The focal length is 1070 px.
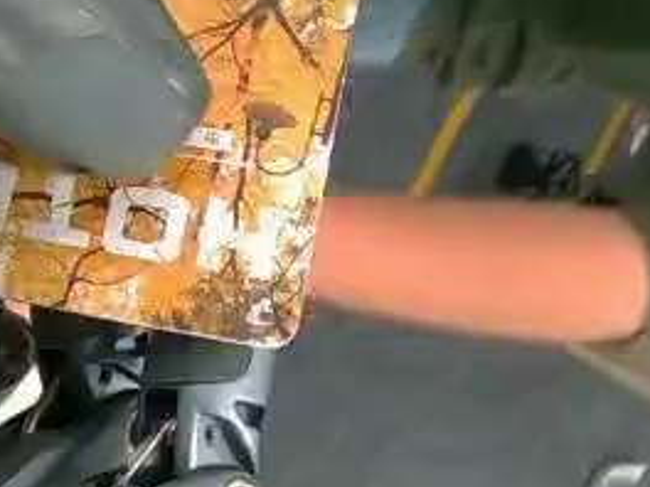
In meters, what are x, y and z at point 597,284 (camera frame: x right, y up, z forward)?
(0.130, -0.021, 0.541)

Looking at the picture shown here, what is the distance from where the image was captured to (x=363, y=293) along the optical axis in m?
0.524

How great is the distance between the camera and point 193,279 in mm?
124

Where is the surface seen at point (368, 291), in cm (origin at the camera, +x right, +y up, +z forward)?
(1.9, -2.4, 52.4)

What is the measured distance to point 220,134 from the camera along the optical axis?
12.7 cm

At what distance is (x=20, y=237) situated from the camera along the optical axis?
4.85 inches

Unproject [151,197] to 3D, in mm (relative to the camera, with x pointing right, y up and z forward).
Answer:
(-21, 5, 125)

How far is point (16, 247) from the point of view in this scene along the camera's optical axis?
0.403 feet

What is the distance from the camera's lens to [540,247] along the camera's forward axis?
53.4cm

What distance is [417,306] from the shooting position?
53.1cm

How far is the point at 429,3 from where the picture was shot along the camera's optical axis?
807 millimetres

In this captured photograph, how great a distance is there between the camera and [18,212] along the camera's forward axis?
0.405 ft
